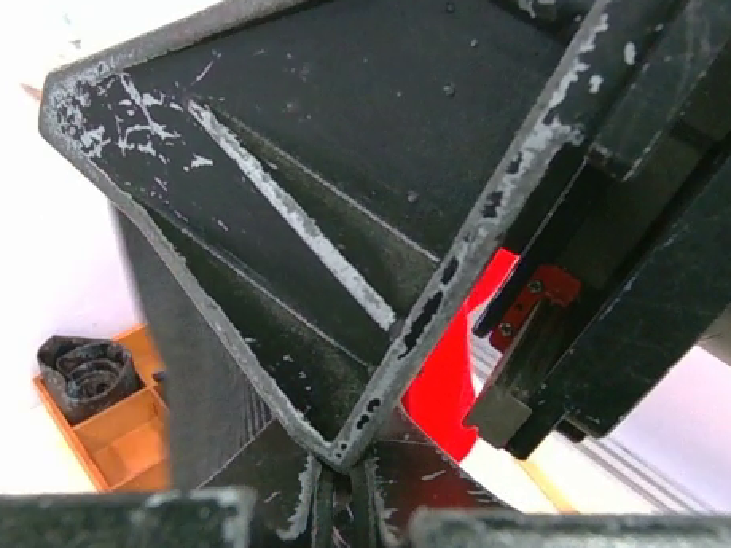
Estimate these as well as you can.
So how far away from us is point [443, 96] in this picture (centimeters)? Answer: 7.4 cm.
Need depth of point [379, 233] from the camera. In centimeters, please. Answer: 8.3 cm.
Which is closer to where the photo was taken from, point [179, 204] or point [709, 158]? Answer: Point [709, 158].
If you measured from the camera, would point [91, 125] or point [390, 43] be closer? Answer: Point [390, 43].
Guess how far point [642, 320] is from the lens. In centimeters, please. Answer: 7.7 cm.
Quick check: how far is point [390, 43] from point [443, 96] (centimeters)? Answer: 0.9 cm.
